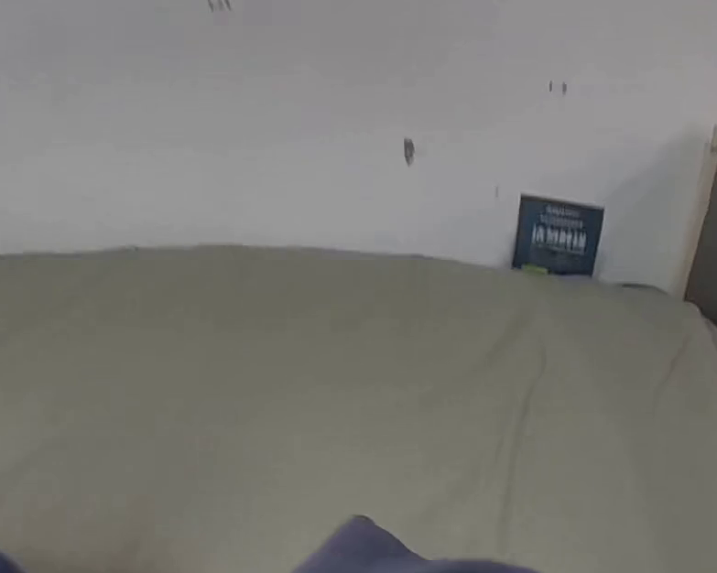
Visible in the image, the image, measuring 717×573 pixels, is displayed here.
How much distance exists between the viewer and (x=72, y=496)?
373 millimetres

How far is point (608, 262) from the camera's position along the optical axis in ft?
3.412

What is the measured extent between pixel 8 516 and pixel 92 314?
0.400 m

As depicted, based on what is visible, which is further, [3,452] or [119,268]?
[119,268]

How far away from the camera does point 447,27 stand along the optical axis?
89.6 centimetres

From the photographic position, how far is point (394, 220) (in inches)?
40.94

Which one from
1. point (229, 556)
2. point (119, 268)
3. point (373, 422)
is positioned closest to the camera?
point (229, 556)

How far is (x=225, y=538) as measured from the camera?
1.166 feet

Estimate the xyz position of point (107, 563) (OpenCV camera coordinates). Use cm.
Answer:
(-18.7, 20.4, 31.7)

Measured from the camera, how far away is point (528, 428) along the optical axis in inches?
19.95

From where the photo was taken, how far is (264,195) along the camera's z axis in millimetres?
1031

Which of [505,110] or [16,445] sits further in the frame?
[505,110]

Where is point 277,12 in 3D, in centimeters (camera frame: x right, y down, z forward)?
(-11.9, -51.4, 89.5)

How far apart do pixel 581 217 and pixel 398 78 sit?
1.423 ft

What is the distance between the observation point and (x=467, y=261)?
1.062 m

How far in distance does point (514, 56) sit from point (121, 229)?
86.2 cm

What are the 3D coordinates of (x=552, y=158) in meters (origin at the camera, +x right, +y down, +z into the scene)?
(0.375, -0.259, 0.975)

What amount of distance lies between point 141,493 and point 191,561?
89 mm

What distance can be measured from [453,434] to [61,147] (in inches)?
38.91

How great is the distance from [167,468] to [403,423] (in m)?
0.234

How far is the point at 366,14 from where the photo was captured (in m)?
0.894

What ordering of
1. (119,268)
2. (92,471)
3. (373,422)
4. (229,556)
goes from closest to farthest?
(229,556) < (92,471) < (373,422) < (119,268)

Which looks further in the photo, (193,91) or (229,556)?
(193,91)
